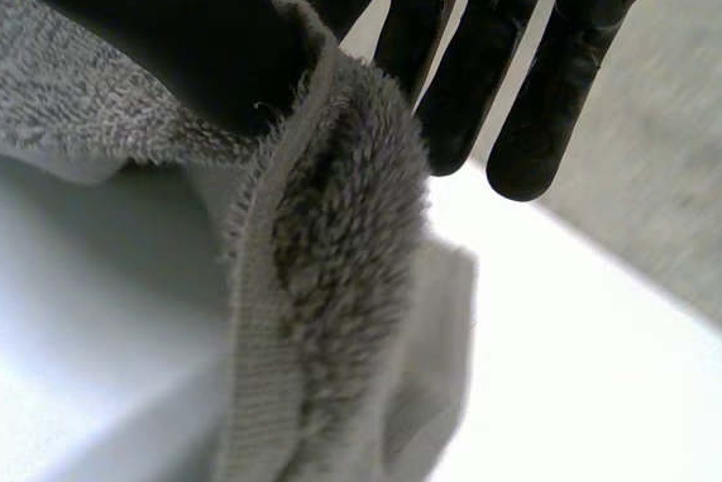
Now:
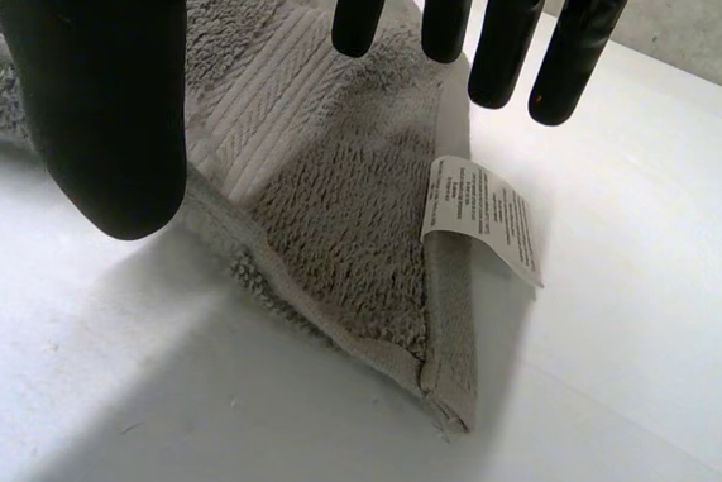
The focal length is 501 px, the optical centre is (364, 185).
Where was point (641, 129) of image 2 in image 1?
[603, 348]
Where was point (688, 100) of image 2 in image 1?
[649, 318]
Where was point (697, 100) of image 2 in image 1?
[657, 318]
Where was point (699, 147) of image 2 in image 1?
[653, 373]
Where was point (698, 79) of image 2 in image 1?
[662, 293]
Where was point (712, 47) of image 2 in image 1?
[676, 268]
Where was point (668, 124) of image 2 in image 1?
[627, 344]
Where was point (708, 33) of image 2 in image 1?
[674, 255]
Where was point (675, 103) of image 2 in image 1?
[638, 320]
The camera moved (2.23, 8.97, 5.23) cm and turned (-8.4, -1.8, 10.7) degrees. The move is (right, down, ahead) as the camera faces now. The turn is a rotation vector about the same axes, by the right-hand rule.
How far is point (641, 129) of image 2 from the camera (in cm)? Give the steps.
Same point in image 1: (603, 348)
Lens distortion: small
Corrected for the turn = (603, 348) rotated by (8.4, 1.8, -10.7) degrees = (634, 225)
Shift in y = 225 - 129 = 96 px
Pixels from centre = 225 - 185 = 40 px
Depth = (focal length * move down - pixels from centre * move ahead) / shift = (501 * 8.97 - 40 * 5.23) / 96 = (4493.97 - 209.2) / 96 = 4284.77 / 96 = 44.6 cm
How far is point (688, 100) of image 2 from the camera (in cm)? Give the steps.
Same point in image 1: (649, 318)
Lens distortion: small
Corrected for the turn = (649, 318) rotated by (8.4, 1.8, -10.7) degrees = (677, 188)
Shift in y = 188 - 100 = 88 px
Pixels from centre = 188 - 185 = 3 px
Depth = (focal length * move down - pixels from centre * move ahead) / shift = (501 * 8.97 - 3 * 5.23) / 88 = (4493.97 - 15.69) / 88 = 4478.28 / 88 = 50.9 cm
